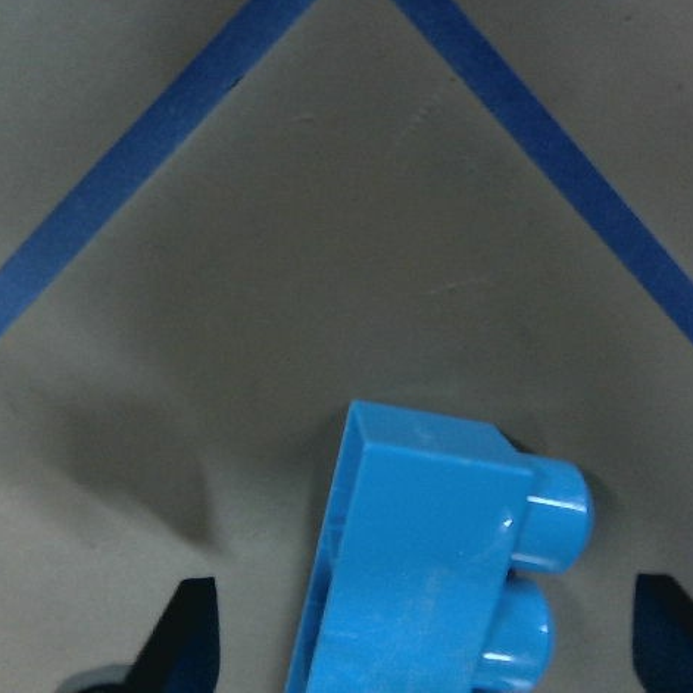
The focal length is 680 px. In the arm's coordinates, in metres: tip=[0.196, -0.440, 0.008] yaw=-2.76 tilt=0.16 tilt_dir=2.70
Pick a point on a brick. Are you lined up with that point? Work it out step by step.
Brick: pixel (431, 577)
Where the gripper would land: (428, 586)
Offset right in the picture ≈ -0.002 m
Offset up in the picture ≈ 0.012 m
Picture right, in the arm's axes = (cos(yaw), sin(yaw)) = (cos(-2.76), sin(-2.76)) = (-0.928, -0.372)
Picture up, in the arm's axes = (-sin(yaw), cos(yaw)) = (0.372, -0.928)
Move = offset right * picture right + offset up * picture up = -0.002 * (-0.928, -0.372) + 0.012 * (0.372, -0.928) = (0.006, -0.010) m
Target = tip + move = (0.196, -0.440) + (0.006, -0.010) = (0.202, -0.450) m
Distance to move = sqrt(0.006^2 + (-0.010)^2) = 0.012 m
Lined up (within 0.02 m)? 0.012 < 0.02, so yes
